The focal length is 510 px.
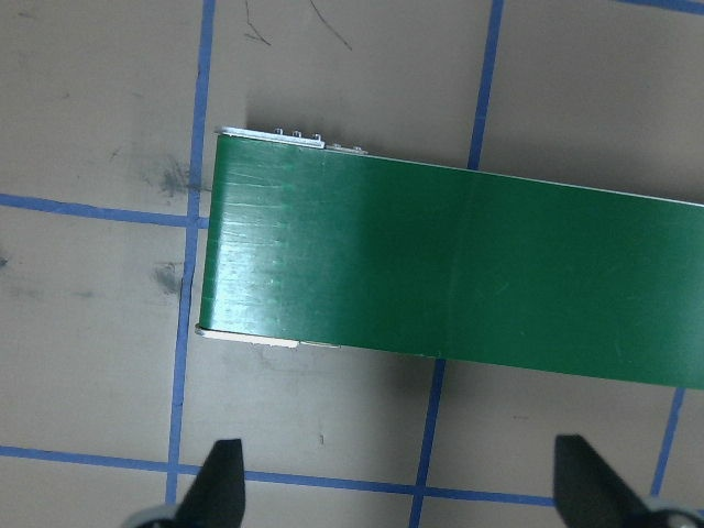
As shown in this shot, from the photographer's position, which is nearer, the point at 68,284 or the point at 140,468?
the point at 68,284

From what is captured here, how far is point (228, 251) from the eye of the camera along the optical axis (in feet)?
1.276

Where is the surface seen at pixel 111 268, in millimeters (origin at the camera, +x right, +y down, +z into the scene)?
(-221, 7, 456)

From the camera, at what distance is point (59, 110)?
43.4 cm

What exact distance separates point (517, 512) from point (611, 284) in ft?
0.854

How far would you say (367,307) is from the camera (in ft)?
1.311

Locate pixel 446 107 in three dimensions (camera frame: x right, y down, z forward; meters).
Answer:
(0.077, -0.135, 0.448)

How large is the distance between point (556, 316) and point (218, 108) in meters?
0.332

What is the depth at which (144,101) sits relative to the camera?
1.429 feet

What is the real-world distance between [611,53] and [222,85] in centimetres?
34.1

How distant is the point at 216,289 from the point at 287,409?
0.511ft

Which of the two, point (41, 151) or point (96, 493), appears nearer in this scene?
point (41, 151)

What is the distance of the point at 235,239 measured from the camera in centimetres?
38.8

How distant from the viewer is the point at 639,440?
0.505 meters

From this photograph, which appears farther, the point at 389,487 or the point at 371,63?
the point at 389,487

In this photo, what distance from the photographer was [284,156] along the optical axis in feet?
1.246

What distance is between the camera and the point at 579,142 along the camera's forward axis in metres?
0.457

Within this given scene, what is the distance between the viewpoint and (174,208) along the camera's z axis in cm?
45.0

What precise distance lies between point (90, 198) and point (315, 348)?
23.9 centimetres

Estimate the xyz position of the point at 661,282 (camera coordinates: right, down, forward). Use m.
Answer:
(0.244, 0.017, 0.409)

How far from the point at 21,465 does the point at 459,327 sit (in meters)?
0.432
